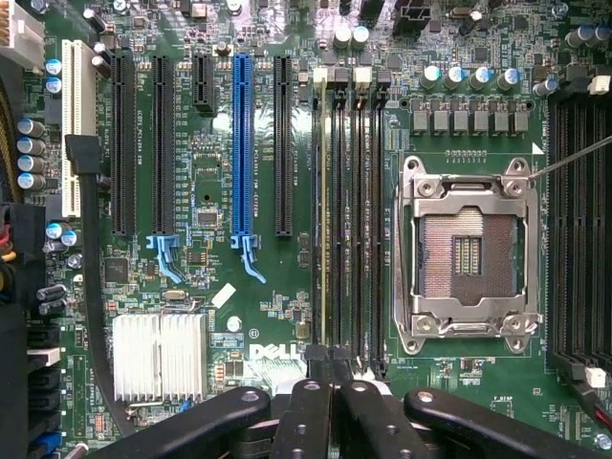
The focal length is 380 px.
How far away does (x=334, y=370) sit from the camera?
0.13 metres

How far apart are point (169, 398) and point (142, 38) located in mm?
184

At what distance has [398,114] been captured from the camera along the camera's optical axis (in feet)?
0.64

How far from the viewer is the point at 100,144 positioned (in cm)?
19.3

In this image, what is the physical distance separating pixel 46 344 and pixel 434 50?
0.823 ft

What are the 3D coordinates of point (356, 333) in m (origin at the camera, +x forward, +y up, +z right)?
(0.193, -0.051, 0.026)

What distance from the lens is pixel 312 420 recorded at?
90mm

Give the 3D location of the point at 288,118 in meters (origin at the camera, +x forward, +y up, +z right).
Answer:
(0.189, 0.058, -0.008)

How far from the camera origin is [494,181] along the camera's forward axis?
19.3 cm

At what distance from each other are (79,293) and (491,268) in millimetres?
213

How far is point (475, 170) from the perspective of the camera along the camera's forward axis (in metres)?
0.20

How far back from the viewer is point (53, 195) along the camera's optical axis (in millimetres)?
190

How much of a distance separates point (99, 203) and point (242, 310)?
0.302ft

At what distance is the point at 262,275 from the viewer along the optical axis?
0.636 ft

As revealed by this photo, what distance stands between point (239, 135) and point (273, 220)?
0.149ft

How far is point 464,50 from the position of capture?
7.69 inches

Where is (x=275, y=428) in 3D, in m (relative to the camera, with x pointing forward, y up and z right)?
(0.096, -0.050, -0.007)

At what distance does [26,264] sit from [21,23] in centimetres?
11.2
